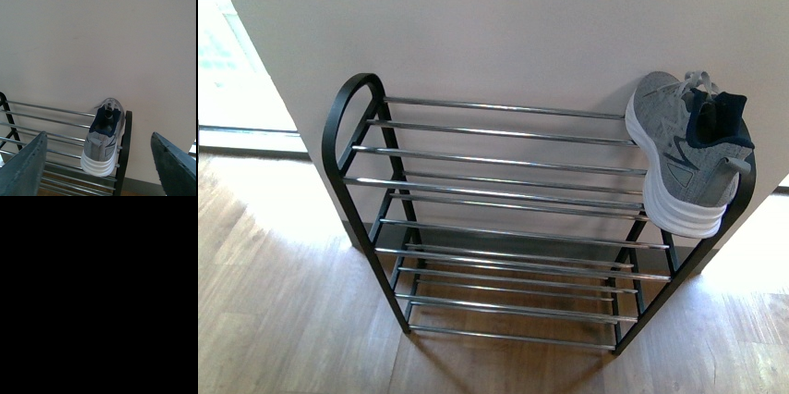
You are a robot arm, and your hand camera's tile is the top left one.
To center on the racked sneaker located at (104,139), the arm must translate right.
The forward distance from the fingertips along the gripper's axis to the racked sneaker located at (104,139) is 17.5 centimeters.
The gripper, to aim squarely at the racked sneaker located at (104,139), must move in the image down.
